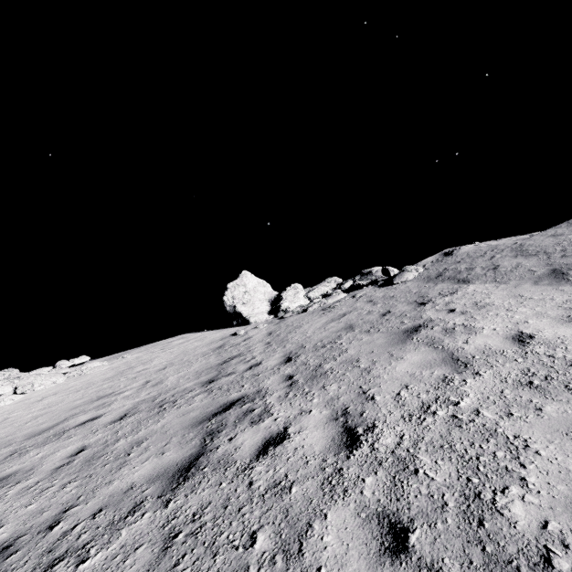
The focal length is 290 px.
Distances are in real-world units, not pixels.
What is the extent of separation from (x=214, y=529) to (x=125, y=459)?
2761mm

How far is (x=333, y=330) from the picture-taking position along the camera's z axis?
9031 millimetres

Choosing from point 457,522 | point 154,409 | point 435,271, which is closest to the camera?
point 457,522

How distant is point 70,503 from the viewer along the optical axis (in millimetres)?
3790

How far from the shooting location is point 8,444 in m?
6.78

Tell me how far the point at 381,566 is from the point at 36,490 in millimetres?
5159

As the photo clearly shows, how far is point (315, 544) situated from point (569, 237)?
1210 centimetres

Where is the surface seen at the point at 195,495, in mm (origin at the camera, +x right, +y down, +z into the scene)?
(-979, 2291, 3192)

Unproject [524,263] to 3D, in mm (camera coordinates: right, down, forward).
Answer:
(7133, -647, 8680)

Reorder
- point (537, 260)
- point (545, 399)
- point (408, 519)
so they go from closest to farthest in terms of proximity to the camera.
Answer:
point (408, 519) < point (545, 399) < point (537, 260)

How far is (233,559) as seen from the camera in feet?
7.33

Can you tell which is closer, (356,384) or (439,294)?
(356,384)

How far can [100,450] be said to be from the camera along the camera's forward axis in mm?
5293

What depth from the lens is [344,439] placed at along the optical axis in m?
3.43

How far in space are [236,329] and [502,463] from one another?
13.3 meters

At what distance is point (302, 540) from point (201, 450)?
2395 millimetres

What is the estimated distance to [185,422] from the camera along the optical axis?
17.6 feet

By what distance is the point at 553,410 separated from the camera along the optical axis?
2.83 m

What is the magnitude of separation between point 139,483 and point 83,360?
1538 centimetres

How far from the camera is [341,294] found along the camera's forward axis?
13757mm

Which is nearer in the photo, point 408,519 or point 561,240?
point 408,519

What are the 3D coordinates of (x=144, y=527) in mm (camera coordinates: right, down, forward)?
(-1407, 2417, 2927)

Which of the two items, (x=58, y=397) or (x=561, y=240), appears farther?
(x=58, y=397)
